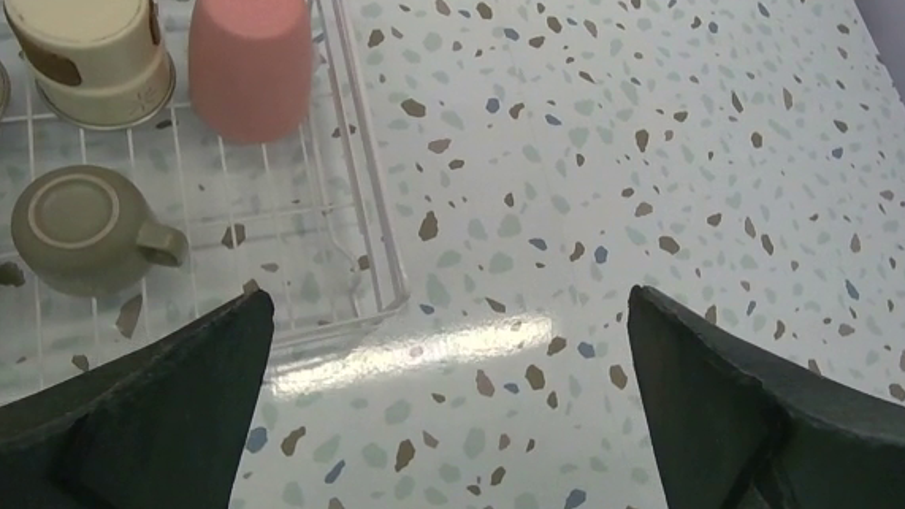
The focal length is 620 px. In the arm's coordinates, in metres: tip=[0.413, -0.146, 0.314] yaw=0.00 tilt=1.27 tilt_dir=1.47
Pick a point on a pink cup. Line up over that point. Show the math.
Pink cup: at (251, 48)
Going straight down, the gripper lands at: (328, 405)
Gap right in the image ≈ -0.070 m
Gap up in the image ≈ 0.164 m
Image right, in the arm's axes = (cos(yaw), sin(yaw)) = (cos(0.00), sin(0.00)) = (1.000, 0.000)
Image up, in the arm's axes = (-sin(yaw), cos(yaw)) = (0.000, 1.000)
Move = gap right * image right + gap up * image up = -0.070 * (1.000, 0.000) + 0.164 * (0.000, 1.000) = (-0.070, 0.164) m
Target = tip + move = (0.413, -0.146) + (-0.070, 0.164) = (0.343, 0.018) m
Distance to move = sqrt((-0.070)^2 + 0.164^2) = 0.178 m
Lined up before the move (within 0.02 m)? 0.178 >= 0.02, so no
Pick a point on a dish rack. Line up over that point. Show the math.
Dish rack: at (282, 216)
Going straight down, the gripper lands at: (328, 405)
Gap right in the image ≈ -0.044 m
Gap up in the image ≈ 0.127 m
Image right, in the arm's axes = (cos(yaw), sin(yaw)) = (cos(0.00), sin(0.00)) = (1.000, 0.000)
Image up, in the arm's axes = (-sin(yaw), cos(yaw)) = (0.000, 1.000)
Move = gap right * image right + gap up * image up = -0.044 * (1.000, 0.000) + 0.127 * (0.000, 1.000) = (-0.044, 0.127) m
Target = tip + move = (0.413, -0.146) + (-0.044, 0.127) = (0.369, -0.019) m
Distance to move = sqrt((-0.044)^2 + 0.127^2) = 0.134 m
Lined up before the move (within 0.02 m)? 0.134 >= 0.02, so no
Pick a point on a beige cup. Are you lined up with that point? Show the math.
Beige cup: at (80, 8)
Going straight down, the gripper lands at: (328, 405)
Gap right in the image ≈ -0.156 m
Gap up in the image ≈ 0.177 m
Image right, in the arm's axes = (cos(yaw), sin(yaw)) = (cos(0.00), sin(0.00)) = (1.000, 0.000)
Image up, in the arm's axes = (-sin(yaw), cos(yaw)) = (0.000, 1.000)
Move = gap right * image right + gap up * image up = -0.156 * (1.000, 0.000) + 0.177 * (0.000, 1.000) = (-0.156, 0.177) m
Target = tip + move = (0.413, -0.146) + (-0.156, 0.177) = (0.257, 0.031) m
Distance to move = sqrt((-0.156)^2 + 0.177^2) = 0.236 m
Lined up (within 0.02 m)? 0.236 >= 0.02, so no
